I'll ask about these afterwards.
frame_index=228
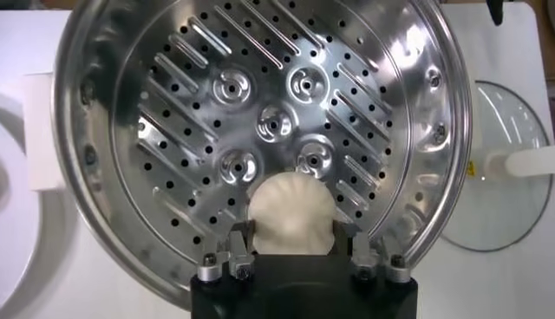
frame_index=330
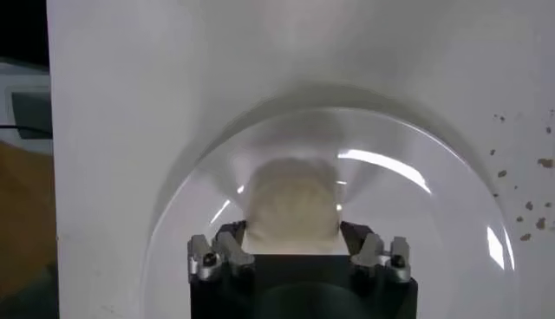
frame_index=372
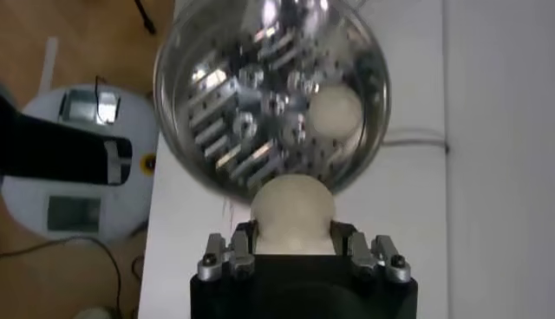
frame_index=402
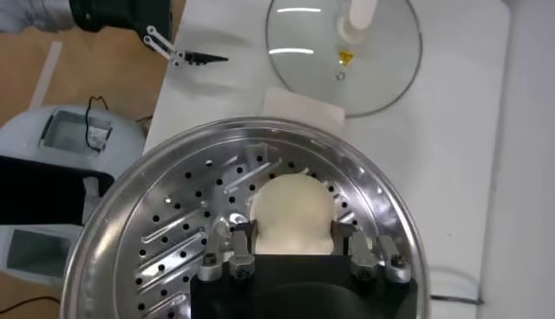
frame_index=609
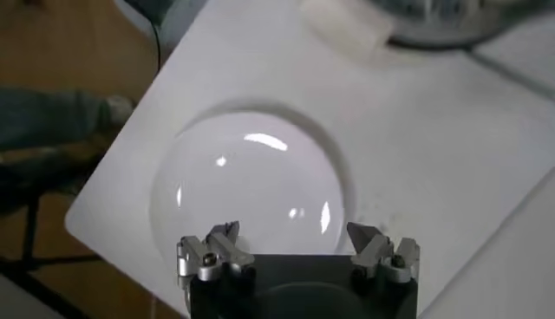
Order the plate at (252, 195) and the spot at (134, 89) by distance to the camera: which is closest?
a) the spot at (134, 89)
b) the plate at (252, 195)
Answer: b
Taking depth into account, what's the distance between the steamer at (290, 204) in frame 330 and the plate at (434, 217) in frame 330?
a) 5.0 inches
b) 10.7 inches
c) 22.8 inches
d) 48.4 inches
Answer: a
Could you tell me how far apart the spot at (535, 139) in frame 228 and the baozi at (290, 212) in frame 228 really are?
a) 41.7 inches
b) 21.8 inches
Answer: b
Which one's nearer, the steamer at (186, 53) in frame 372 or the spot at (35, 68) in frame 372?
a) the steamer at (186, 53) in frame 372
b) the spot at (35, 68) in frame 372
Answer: a
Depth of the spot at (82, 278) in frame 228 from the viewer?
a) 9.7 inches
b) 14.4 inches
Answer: b
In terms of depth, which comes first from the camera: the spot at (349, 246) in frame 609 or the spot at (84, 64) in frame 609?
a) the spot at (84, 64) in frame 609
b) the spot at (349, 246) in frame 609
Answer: b
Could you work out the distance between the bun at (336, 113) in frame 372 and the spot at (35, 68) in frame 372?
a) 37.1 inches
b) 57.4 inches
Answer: b
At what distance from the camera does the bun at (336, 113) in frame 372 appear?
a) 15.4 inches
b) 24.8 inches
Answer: a
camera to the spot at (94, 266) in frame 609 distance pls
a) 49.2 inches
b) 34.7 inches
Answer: a
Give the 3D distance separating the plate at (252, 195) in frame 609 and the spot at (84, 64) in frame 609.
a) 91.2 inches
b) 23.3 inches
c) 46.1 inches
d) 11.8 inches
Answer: c
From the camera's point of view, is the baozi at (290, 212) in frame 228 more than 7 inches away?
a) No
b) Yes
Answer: b
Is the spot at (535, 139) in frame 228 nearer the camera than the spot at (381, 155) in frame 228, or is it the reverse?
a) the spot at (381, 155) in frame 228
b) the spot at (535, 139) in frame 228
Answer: a
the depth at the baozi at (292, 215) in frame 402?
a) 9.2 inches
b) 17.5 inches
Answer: a
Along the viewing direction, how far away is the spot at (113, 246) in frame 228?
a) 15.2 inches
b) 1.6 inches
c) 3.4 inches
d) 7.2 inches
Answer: d
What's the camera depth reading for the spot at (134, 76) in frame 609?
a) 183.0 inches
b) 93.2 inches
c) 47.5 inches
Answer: c
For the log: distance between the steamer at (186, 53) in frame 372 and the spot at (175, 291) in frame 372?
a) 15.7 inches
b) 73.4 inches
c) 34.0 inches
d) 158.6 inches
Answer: a
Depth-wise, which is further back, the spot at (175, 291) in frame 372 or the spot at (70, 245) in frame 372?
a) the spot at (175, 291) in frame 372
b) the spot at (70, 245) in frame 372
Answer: b
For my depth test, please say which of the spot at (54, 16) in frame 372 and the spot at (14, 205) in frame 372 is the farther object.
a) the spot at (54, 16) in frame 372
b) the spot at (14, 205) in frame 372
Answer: a
